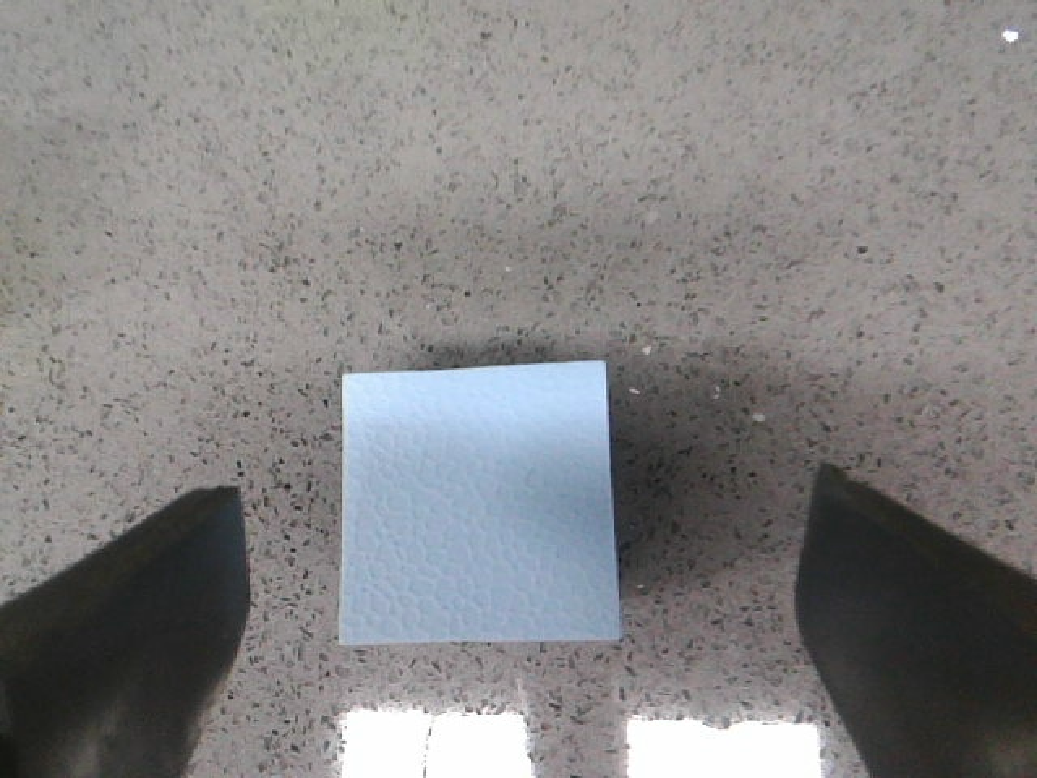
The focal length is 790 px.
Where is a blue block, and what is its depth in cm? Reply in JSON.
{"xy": [480, 527], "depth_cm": 17.3}
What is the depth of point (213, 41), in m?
0.273
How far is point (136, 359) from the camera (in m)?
0.250
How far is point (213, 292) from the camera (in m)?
0.253
